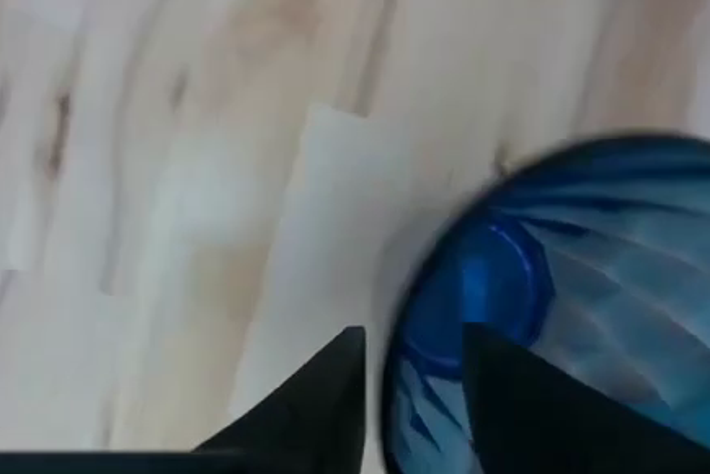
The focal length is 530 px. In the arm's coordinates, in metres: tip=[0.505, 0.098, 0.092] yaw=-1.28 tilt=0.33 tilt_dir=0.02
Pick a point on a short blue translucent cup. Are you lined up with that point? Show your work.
Short blue translucent cup: at (645, 259)
Spot straight below the gripper: (368, 300)
Error right in the image ≈ 0.104 m
Error up in the image ≈ 0.016 m
Image right, in the arm's axes = (cos(yaw), sin(yaw)) = (cos(-1.28), sin(-1.28)) = (0.287, -0.958)
Image up, in the arm's axes = (-sin(yaw), cos(yaw)) = (0.958, 0.287)
Move = error right × image right + error up × image up = 0.104 × (0.287, -0.958) + 0.016 × (0.958, 0.287) = (0.045, -0.095) m
New position = tip + move = (0.505, 0.098) + (0.045, -0.095) = (0.550, 0.003) m
Length of the move = √(0.045² + (-0.095)²) = 0.105 m
Lined up (within 0.02 m)? 0.105 ≥ 0.02, so no
